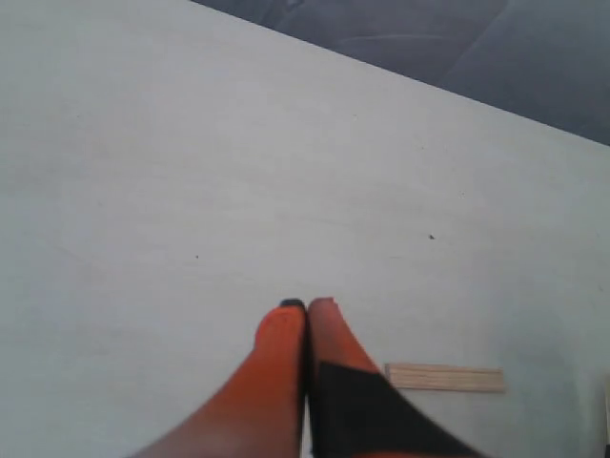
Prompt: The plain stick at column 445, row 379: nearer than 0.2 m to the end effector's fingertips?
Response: nope

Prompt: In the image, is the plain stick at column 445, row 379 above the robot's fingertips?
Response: nope

